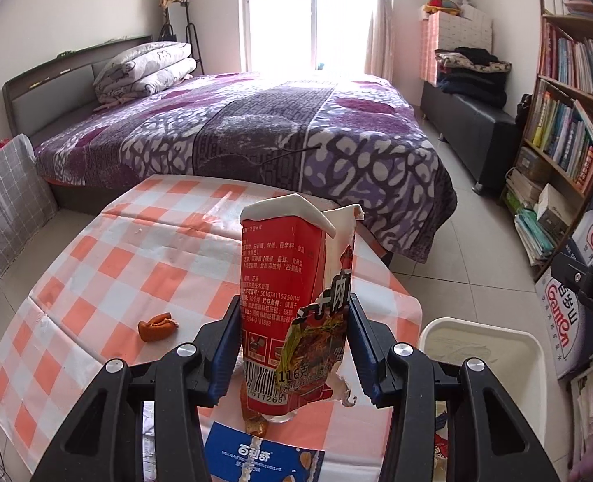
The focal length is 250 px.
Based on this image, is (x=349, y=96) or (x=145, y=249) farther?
(x=349, y=96)

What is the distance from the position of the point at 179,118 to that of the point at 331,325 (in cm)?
72.5

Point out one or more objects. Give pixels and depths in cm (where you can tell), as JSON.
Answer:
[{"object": "bright window", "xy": [280, 17]}, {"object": "bed", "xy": [234, 132], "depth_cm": 50.5}, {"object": "orange-and-white checked cloth", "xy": [107, 264], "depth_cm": 33.2}]

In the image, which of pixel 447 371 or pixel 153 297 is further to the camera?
pixel 153 297

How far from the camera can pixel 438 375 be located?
6.5 centimetres

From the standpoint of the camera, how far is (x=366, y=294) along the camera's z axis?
0.30m

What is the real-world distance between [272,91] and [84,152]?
28.25 inches

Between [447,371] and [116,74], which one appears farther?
[116,74]

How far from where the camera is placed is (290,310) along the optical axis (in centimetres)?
9.2

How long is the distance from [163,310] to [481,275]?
836mm

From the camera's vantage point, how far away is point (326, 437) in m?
0.18

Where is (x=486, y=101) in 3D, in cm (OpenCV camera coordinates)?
(119.4, -86.8, 107.0)

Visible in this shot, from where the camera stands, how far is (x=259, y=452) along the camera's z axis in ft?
0.52

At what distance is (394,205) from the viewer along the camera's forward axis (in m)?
0.45

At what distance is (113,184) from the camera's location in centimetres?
64.4

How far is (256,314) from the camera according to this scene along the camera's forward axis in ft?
0.32

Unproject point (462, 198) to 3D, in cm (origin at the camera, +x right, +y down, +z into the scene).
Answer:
(75.0, -19.0, 95.6)

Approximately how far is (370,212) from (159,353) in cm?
42.9
